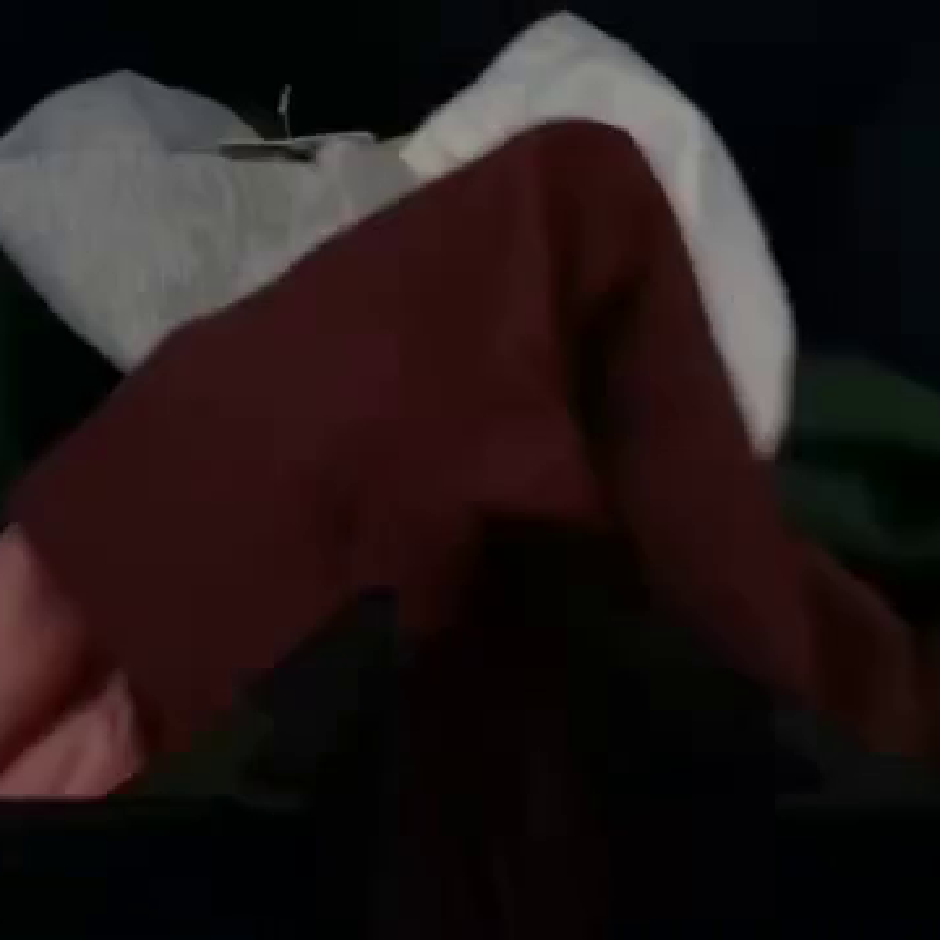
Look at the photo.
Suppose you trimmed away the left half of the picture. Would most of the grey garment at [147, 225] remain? No
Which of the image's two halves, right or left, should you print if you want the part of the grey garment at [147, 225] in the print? Left
